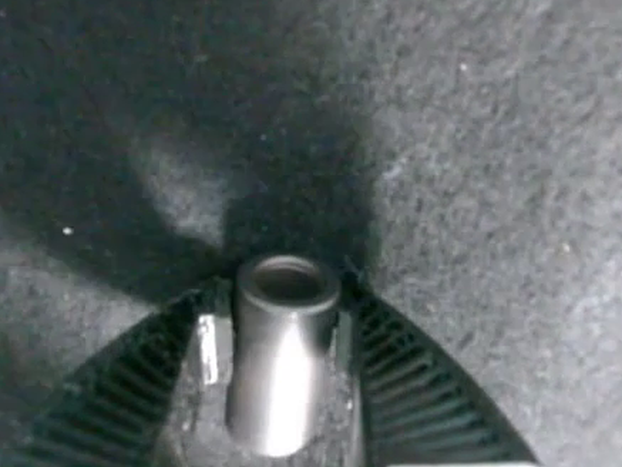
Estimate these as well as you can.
Prompt: Grasp planning: width of the dark sleeve at [281, 358] in cm? Return JSON.
Response: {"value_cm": 1.7}

Prompt: Measure the dark sleeve at [281, 358] for me, longest side. In cm, please. Return JSON.
Response: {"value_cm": 4.1}

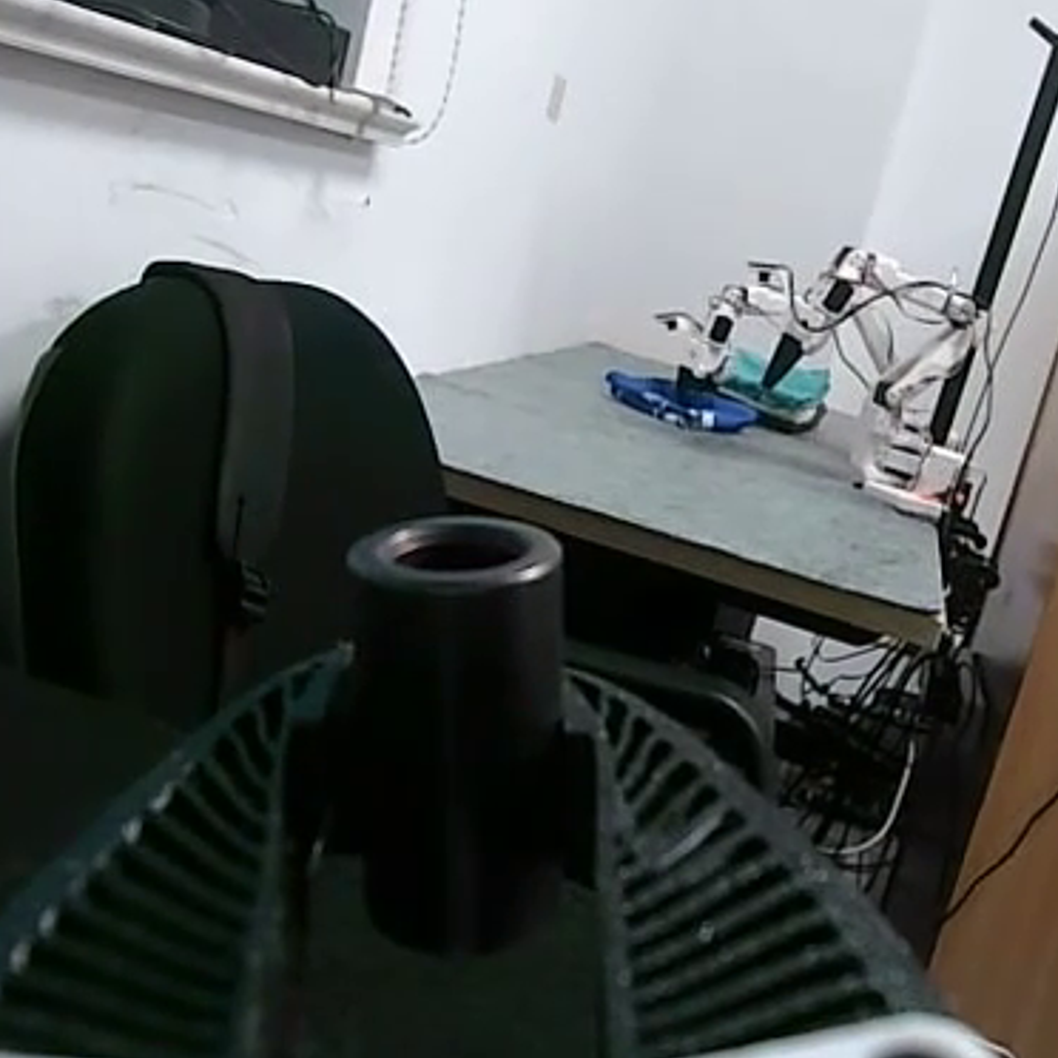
Prompt: Grasp planning: width of the black sleeve at [453, 789] in cm? Return JSON.
Response: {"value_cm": 2.0}

Prompt: Measure the black sleeve at [453, 789] for me, longest side. In cm, please. Return JSON.
Response: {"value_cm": 4.1}

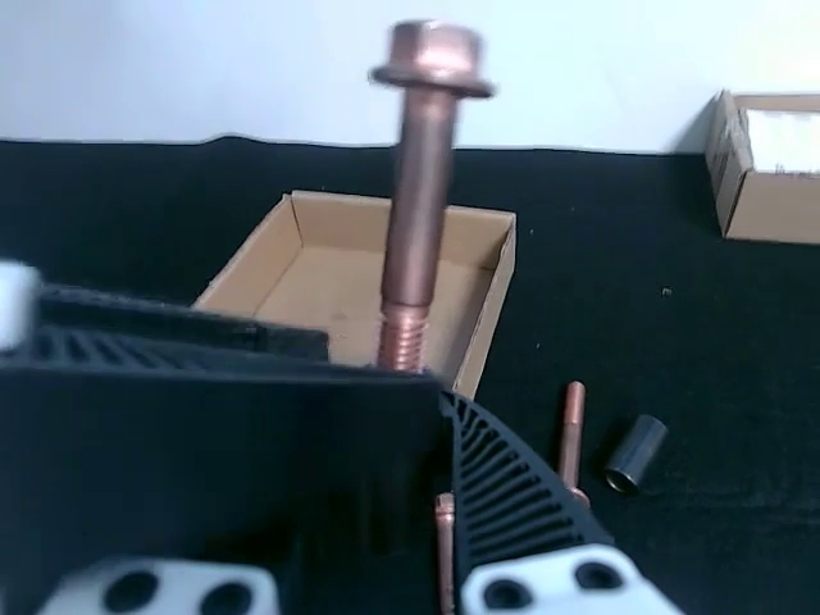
Prompt: Measure the spare black sleeve at [637, 454] for me, longest side. In cm, please. Return JSON.
Response: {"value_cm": 3.9}

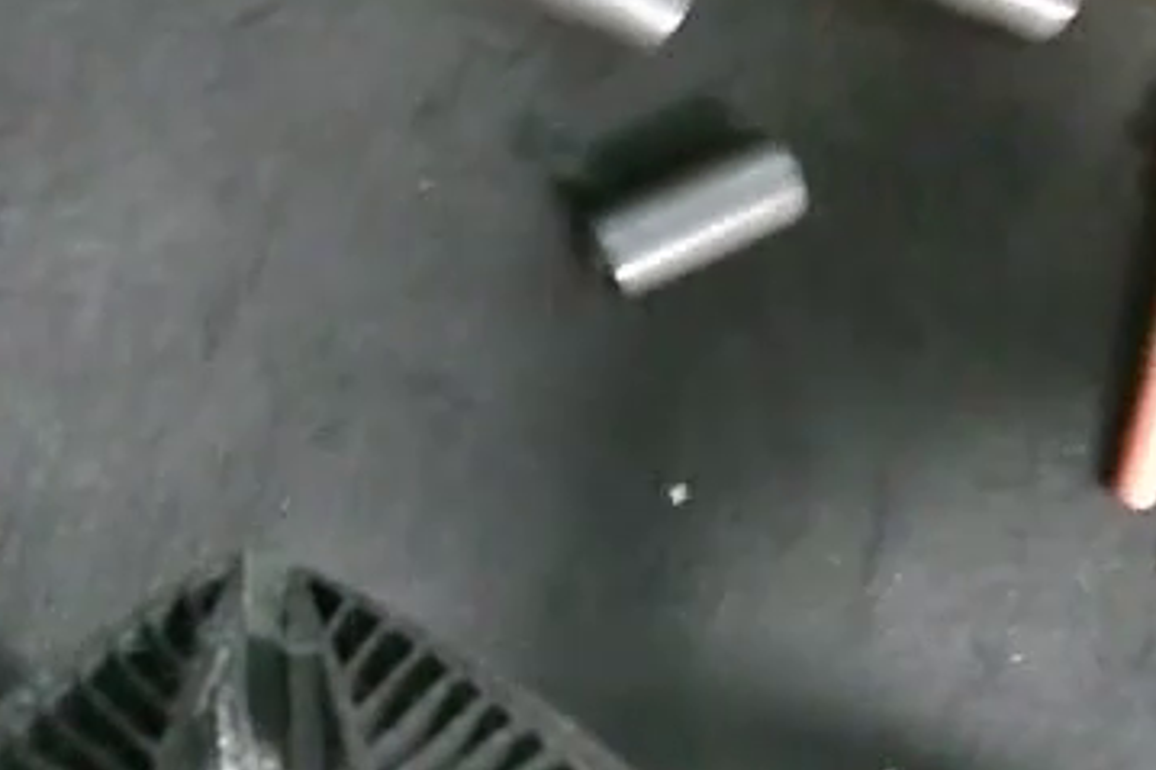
Prompt: Measure the sleeve at [697, 207] for me, longest side. In cm, please. Return JSON.
Response: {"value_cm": 3.9}

